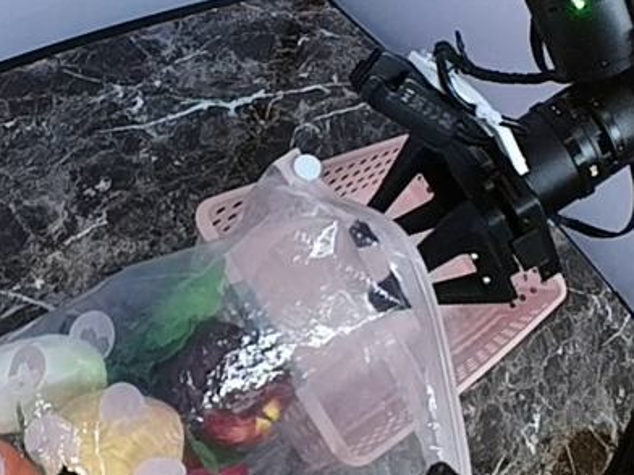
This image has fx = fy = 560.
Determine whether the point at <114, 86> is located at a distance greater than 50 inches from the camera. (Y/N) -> N
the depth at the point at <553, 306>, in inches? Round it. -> 18 inches
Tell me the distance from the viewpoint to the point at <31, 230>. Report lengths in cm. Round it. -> 40 centimetres
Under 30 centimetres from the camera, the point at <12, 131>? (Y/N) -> N
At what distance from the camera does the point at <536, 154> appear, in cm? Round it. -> 27 centimetres
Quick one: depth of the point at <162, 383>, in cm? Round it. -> 28 centimetres
